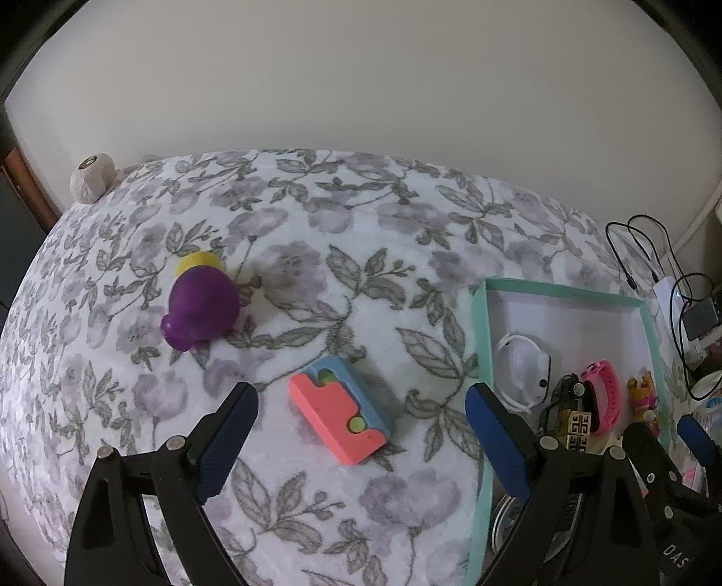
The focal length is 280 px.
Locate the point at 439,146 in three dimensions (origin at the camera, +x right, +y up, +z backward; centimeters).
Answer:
(10.7, 22.0, -31.6)

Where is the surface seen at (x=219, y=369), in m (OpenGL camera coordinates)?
(-0.109, -0.046, -0.192)

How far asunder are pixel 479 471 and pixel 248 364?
0.609 ft

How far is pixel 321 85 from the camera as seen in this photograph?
0.895 ft

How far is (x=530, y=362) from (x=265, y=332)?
0.698 ft

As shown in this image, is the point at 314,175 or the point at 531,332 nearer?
the point at 531,332

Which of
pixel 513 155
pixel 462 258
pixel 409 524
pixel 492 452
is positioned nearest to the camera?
pixel 492 452

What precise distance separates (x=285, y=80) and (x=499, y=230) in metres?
0.335

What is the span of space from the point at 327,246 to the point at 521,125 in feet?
0.977

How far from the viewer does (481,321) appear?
190 mm

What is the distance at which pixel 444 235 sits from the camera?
24.6 cm

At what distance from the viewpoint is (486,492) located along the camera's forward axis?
13.0 centimetres

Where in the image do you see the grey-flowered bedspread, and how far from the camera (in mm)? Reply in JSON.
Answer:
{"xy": [315, 252], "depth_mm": 242}

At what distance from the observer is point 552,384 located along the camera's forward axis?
0.180 meters

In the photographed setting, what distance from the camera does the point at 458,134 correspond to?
29.4cm

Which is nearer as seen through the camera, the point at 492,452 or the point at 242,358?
the point at 492,452

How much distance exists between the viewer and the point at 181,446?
0.064 meters

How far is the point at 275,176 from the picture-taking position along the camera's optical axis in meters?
0.303
